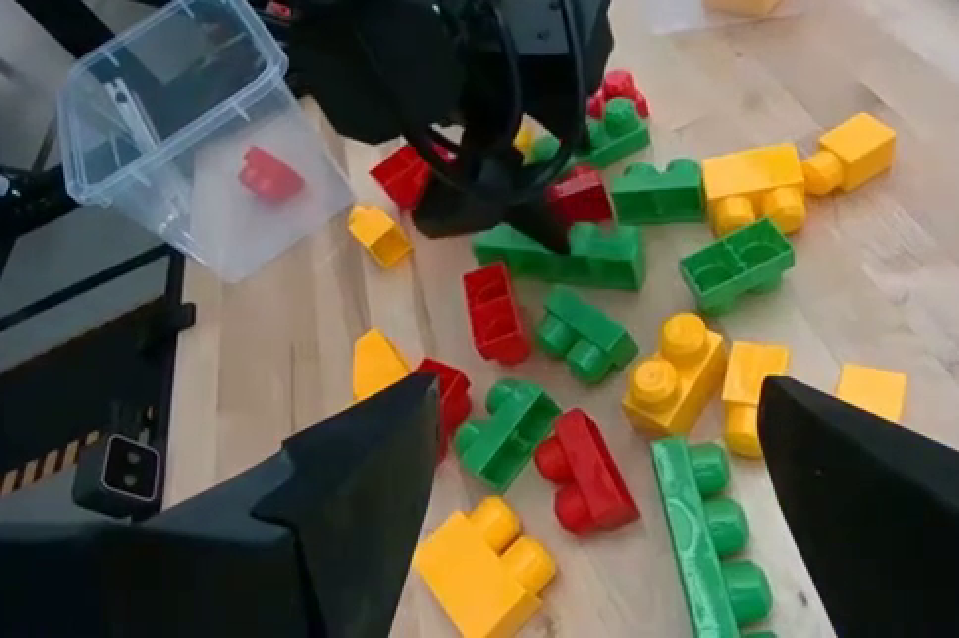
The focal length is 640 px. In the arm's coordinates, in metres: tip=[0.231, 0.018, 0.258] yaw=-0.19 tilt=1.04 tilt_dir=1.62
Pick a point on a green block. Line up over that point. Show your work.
Green block: pixel (726, 585)
Spot straight below the gripper: (761, 621)
Offset right in the image ≈ -0.013 m
Offset up in the image ≈ 0.015 m
Image right, in the arm's axes = (cos(yaw), sin(yaw)) = (cos(-0.19), sin(-0.19)) = (0.982, -0.189)
Image up, in the arm's axes = (-sin(yaw), cos(yaw)) = (0.189, 0.982)
Move = offset right · image right + offset up · image up = -0.013 · (0.982, -0.189) + 0.015 · (0.189, 0.982) = (-0.010, 0.017) m
Goal = tip + move = (0.231, 0.018) + (-0.010, 0.017) = (0.221, 0.035) m
Distance to move = √((-0.010)² + 0.017²) = 0.01972 m
Lined up before the move (within 0.02 m)? 0.01972 < 0.02, so yes
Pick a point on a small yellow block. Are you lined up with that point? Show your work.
Small yellow block: pixel (377, 232)
Spot straight below the gripper: (761, 621)
Offset right in the image ≈ -0.243 m
Offset up in the image ≈ 0.288 m
Image right, in the arm's axes = (cos(yaw), sin(yaw)) = (cos(-0.19), sin(-0.19)) = (0.982, -0.189)
Image up, in the arm's axes = (-sin(yaw), cos(yaw)) = (0.189, 0.982)
Move = offset right · image right + offset up · image up = -0.243 · (0.982, -0.189) + 0.288 · (0.189, 0.982) = (-0.184, 0.329) m
Goal = tip + move = (0.231, 0.018) + (-0.184, 0.329) = (0.047, 0.347) m
Distance to move = √((-0.184)² + 0.329²) = 0.377 m
Lined up (within 0.02 m)? 0.377 ≥ 0.02, so no
